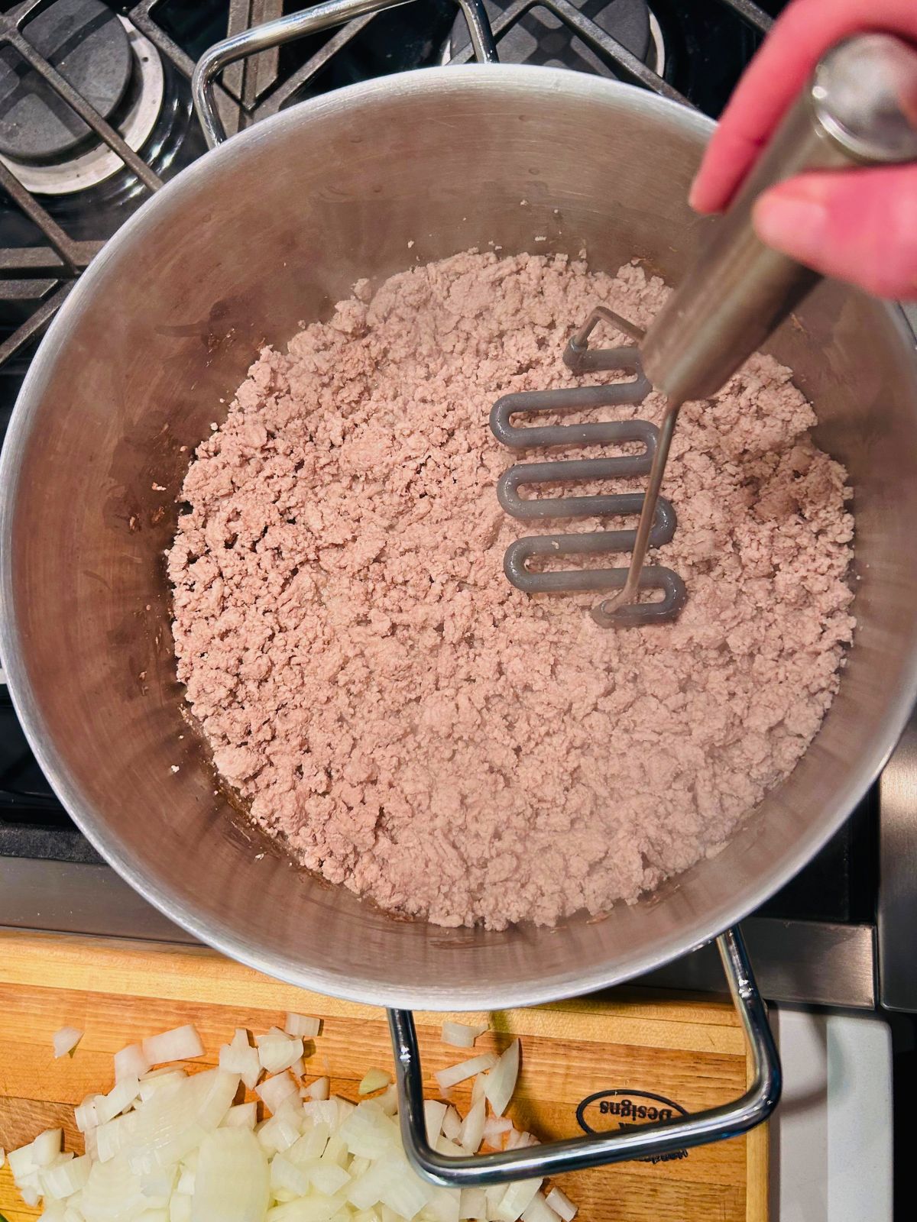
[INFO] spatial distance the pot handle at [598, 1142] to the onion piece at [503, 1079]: 69 mm
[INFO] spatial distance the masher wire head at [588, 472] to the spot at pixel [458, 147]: 125 mm
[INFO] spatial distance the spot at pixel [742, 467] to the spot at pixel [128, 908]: 279 mm
